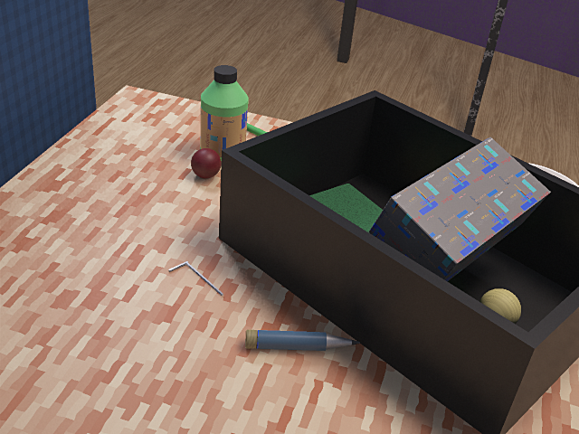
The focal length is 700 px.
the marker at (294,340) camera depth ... 0.683 m
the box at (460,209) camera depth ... 0.689 m
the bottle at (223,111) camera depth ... 0.911 m
